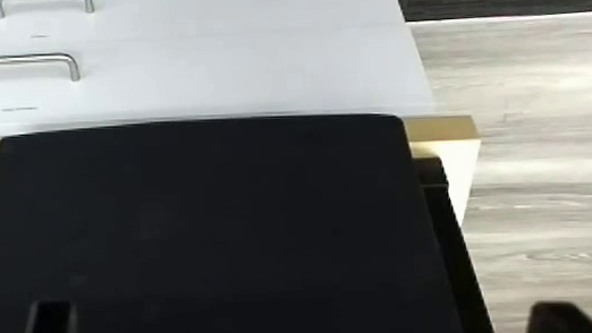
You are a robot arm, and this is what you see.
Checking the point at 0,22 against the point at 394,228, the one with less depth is the point at 394,228.
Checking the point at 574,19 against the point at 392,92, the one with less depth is the point at 392,92.
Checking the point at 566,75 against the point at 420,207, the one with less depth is the point at 420,207.
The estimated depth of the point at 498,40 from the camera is 180.8 cm.
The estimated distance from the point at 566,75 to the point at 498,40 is 18.2 cm.
